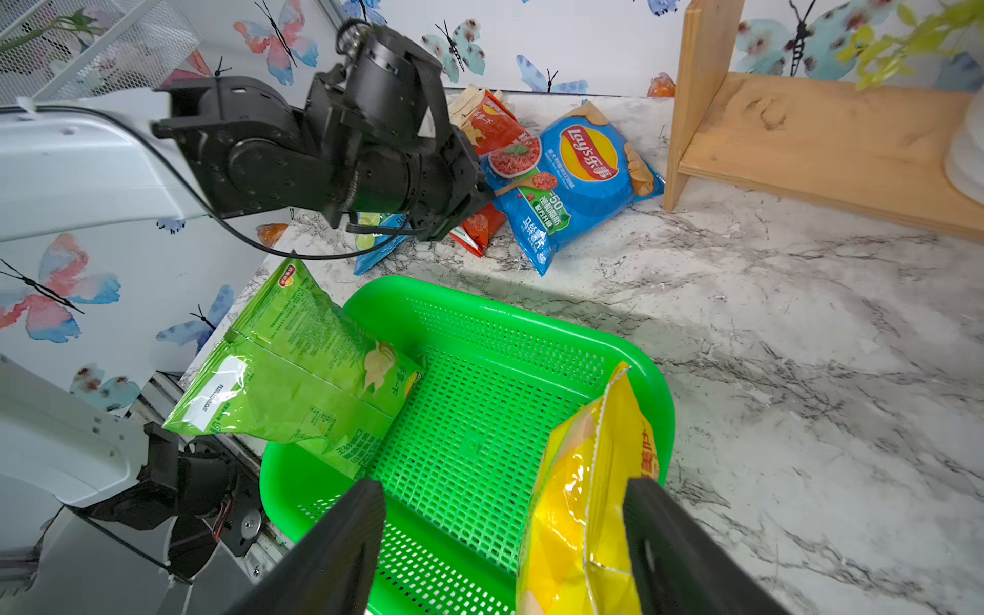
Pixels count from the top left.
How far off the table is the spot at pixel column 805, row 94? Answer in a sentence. It's 7.6 centimetres up.
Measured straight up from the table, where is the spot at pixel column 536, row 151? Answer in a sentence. Its height is 9.6 centimetres.
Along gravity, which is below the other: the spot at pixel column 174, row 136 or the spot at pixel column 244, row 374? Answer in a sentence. The spot at pixel column 244, row 374 is lower.
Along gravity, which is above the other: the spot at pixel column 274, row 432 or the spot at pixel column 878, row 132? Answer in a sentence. The spot at pixel column 274, row 432 is higher.
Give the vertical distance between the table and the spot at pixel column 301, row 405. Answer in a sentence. It's 14.3 centimetres up.
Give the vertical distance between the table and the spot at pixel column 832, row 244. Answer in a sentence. It's 0.0 centimetres up.
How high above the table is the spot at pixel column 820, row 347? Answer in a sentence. It's 0.0 centimetres up.
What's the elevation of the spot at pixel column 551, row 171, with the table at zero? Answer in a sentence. It's 8.8 centimetres up.
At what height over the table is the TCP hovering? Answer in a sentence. I'd estimate 29.7 centimetres.
